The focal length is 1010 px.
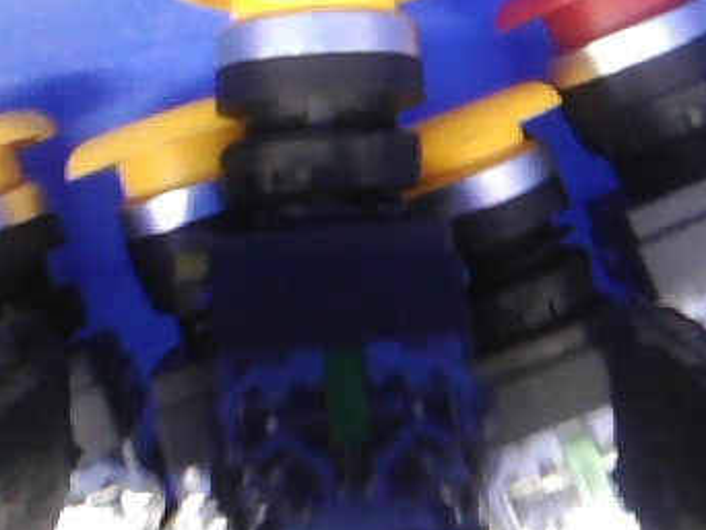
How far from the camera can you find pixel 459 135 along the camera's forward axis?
0.501ft

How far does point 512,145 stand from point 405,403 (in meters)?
0.05

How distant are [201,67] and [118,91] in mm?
16

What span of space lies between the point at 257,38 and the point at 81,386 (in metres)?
0.06

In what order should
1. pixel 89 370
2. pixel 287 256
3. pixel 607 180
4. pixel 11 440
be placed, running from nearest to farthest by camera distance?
pixel 11 440, pixel 287 256, pixel 89 370, pixel 607 180

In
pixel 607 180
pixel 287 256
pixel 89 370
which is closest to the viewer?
pixel 287 256

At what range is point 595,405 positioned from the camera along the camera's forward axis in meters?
0.16

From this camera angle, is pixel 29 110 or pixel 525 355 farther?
pixel 29 110

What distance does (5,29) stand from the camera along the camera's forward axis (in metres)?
0.18

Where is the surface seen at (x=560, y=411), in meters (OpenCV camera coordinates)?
(0.031, 0.022, 0.158)

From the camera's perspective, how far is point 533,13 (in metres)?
0.16

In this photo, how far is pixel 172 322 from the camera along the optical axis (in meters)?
0.18

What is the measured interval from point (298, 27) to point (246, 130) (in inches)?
0.67

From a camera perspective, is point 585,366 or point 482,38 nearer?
point 585,366

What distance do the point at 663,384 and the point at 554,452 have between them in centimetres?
5.8

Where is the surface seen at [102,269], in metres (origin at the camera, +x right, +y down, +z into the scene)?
(-0.045, 0.001, 0.181)

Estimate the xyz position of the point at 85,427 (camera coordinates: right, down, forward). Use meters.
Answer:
(-0.040, 0.024, 0.155)

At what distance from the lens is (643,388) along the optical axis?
0.356ft

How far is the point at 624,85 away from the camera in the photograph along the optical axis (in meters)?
0.16

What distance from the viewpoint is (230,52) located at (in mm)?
134

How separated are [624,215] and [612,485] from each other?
0.04m

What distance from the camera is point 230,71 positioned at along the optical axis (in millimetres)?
134

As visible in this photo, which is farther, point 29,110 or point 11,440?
point 29,110
